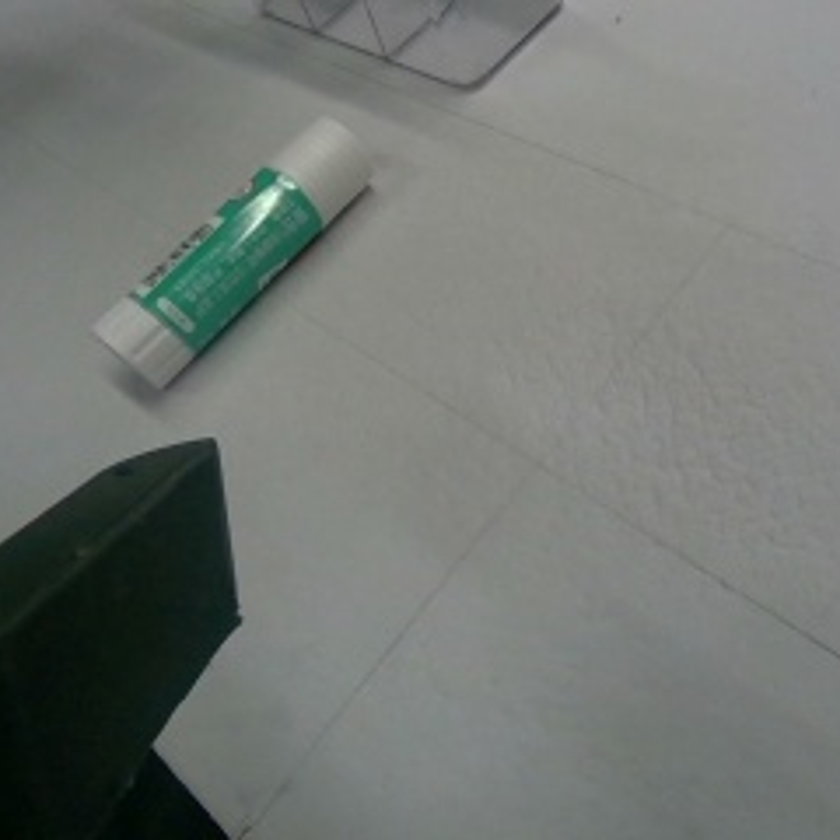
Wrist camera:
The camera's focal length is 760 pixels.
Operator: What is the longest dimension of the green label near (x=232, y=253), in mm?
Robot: 55 millimetres end to end.
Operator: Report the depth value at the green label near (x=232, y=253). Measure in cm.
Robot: The green label near (x=232, y=253) sits about 22.2 centimetres away.
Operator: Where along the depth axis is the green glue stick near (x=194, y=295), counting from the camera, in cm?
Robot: 21.7 centimetres, roughly.
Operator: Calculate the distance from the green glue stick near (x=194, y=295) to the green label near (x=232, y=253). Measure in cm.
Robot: Around 1.7 centimetres.
